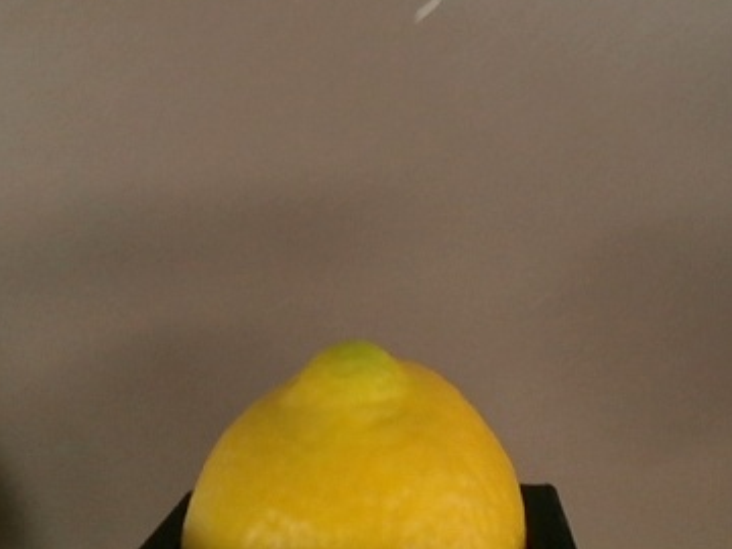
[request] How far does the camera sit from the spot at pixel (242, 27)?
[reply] 11.0 inches.
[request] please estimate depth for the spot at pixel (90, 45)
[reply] 11.1 inches.
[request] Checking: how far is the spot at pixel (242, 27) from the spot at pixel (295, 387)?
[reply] 7.1 inches.
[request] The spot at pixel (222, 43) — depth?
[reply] 11.0 inches.
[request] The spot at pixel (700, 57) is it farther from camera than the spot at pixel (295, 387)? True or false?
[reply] True.
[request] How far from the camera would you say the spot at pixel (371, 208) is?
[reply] 11.5 inches.
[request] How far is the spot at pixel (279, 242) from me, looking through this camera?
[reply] 11.7 inches.
